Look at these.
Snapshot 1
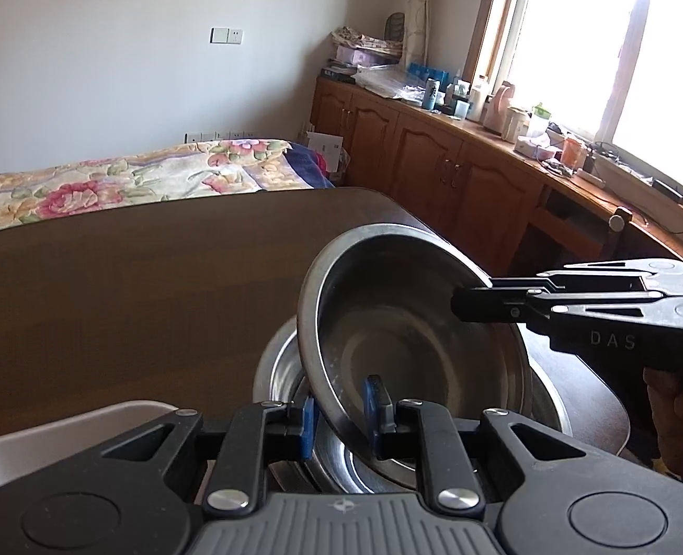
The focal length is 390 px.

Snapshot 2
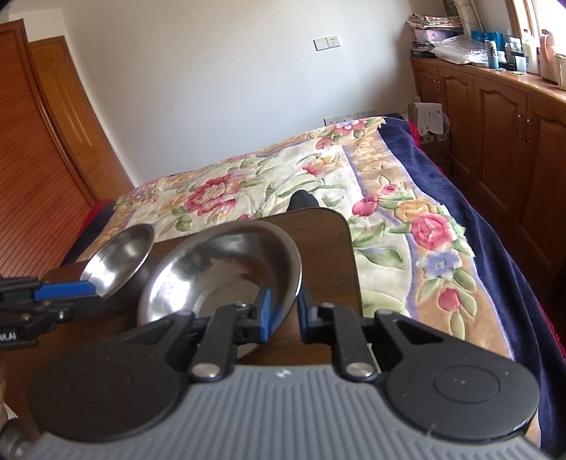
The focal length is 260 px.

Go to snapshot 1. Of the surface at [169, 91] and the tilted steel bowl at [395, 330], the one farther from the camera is the surface at [169, 91].
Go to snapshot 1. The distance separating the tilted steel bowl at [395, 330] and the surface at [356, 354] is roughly 2.7 cm.
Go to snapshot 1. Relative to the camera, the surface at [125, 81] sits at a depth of 156.6 cm.
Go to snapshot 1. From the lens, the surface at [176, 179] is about 110.0 cm away.
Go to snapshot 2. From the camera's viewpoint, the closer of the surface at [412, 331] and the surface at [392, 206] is the surface at [412, 331].
